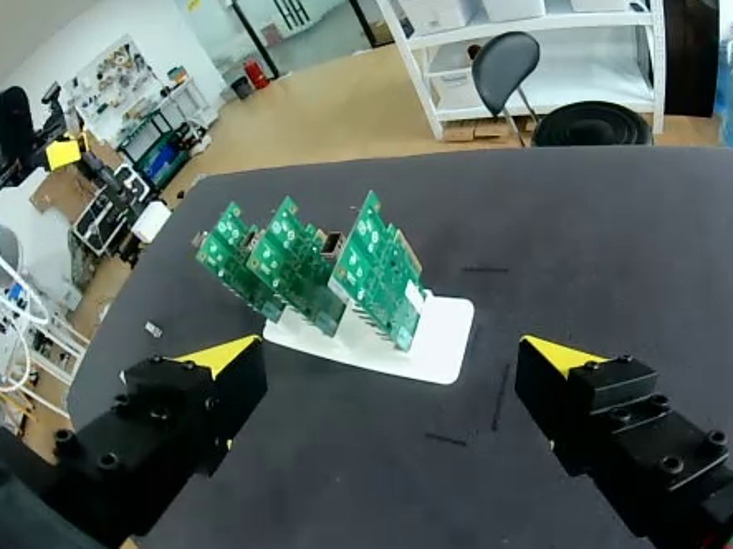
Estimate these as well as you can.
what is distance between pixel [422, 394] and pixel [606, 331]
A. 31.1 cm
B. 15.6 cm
B
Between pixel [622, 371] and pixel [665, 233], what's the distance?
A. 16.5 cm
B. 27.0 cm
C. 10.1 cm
B
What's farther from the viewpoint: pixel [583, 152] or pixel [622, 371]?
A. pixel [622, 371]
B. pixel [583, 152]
B
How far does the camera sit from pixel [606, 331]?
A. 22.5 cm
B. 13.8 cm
A
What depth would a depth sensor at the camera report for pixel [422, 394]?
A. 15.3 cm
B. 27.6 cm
B
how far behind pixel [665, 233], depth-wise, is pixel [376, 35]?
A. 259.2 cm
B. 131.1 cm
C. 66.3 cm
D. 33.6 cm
A
